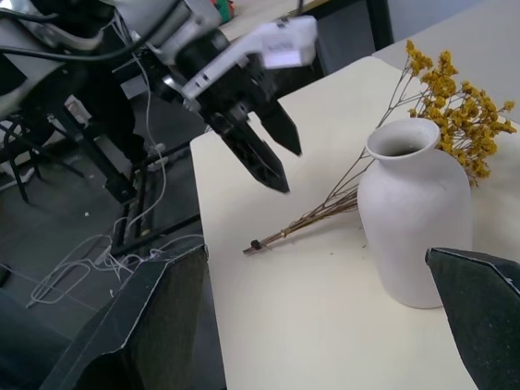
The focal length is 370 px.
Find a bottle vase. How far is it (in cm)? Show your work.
Location: (411, 222)
Opposite edges: (359, 213), (471, 213)
Span in the image = 471 - 359 = 112 px
Real span ≈ 7.6 cm
Depth = focal length * real span / span in the image = 370 * 7.6 / 112 = 25.1 cm
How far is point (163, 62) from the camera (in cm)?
29.9
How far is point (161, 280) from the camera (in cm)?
7.2
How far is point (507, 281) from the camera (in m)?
0.071
